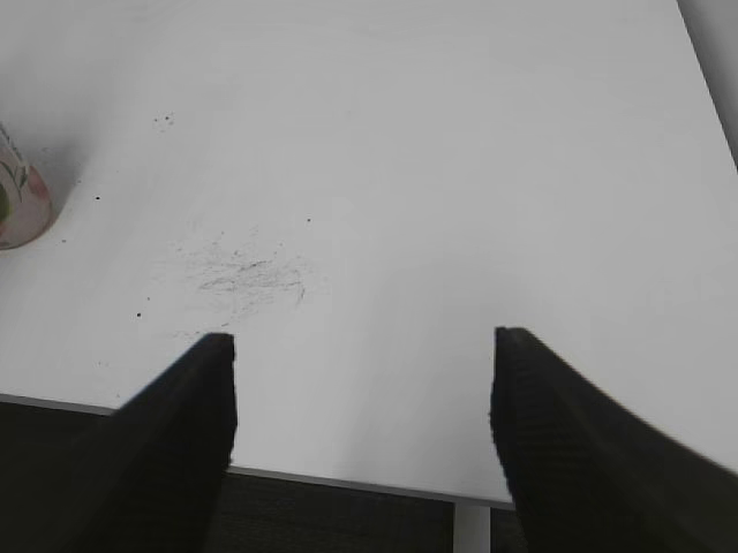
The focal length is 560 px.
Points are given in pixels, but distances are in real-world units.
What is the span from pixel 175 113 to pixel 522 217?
315 millimetres

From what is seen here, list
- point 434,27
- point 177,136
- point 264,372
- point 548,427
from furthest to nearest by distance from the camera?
1. point 434,27
2. point 177,136
3. point 264,372
4. point 548,427

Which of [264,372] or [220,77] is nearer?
[264,372]

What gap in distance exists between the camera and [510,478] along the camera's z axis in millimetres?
110

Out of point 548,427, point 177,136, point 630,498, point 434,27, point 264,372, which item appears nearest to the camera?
point 630,498

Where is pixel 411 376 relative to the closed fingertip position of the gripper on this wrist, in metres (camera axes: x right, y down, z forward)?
(0.027, 0.053, 0.245)

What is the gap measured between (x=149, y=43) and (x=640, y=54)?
0.486 meters

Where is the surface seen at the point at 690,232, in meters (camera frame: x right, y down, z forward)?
(0.244, -0.017, 0.437)

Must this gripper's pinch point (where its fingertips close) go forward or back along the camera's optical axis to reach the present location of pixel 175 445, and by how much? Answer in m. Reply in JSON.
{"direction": "back", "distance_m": 0.035}

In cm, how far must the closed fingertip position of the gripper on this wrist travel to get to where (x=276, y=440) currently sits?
24.3

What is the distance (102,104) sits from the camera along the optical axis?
513 millimetres

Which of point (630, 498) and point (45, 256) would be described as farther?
point (45, 256)

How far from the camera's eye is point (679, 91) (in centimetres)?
53.3

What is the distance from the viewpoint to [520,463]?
4.07 inches

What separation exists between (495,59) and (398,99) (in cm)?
11.3

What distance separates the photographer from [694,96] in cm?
52.9

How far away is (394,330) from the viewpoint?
386 millimetres

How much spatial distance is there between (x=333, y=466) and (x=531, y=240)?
0.720 ft

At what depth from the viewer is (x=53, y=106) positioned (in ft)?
1.671

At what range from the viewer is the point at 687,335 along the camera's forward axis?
387 mm

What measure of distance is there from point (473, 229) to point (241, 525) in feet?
2.888

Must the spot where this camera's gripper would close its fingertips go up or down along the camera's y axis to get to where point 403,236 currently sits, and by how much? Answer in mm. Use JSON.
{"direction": "up", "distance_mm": 39}

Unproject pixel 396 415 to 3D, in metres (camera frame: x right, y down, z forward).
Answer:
(0.015, 0.100, 0.351)

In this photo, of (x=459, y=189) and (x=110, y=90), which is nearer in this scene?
(x=459, y=189)

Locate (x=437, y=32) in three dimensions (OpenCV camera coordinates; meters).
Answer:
(0.067, -0.227, 0.581)

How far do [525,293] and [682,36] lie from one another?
37.1 cm

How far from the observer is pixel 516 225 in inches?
17.28
